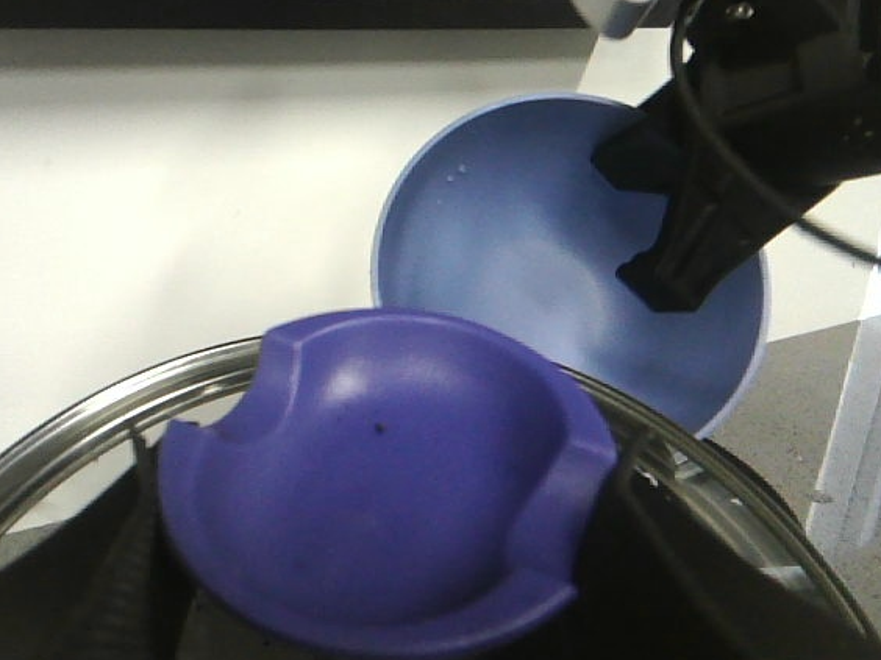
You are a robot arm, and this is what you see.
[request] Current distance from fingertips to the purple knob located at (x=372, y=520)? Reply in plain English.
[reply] The purple knob located at (x=372, y=520) lies roughly 1.2 cm from the fingertips.
